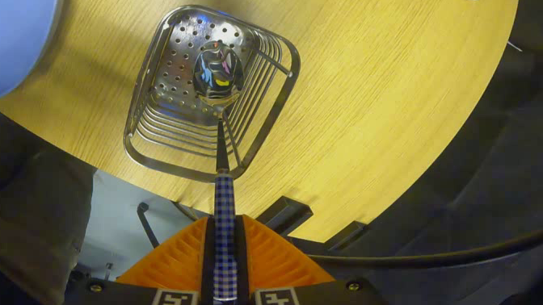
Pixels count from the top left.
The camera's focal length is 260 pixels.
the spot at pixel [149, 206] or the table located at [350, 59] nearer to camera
the table located at [350, 59]
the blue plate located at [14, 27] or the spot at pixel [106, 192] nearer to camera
the blue plate located at [14, 27]
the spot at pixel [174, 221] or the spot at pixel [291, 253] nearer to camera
the spot at pixel [291, 253]
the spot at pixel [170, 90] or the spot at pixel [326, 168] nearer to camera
the spot at pixel [170, 90]
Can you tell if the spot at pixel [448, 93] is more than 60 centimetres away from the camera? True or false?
false
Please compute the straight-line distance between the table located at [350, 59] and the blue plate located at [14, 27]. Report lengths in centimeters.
approximately 33.7 centimetres
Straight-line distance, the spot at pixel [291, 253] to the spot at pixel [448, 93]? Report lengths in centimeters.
approximately 35.6 centimetres
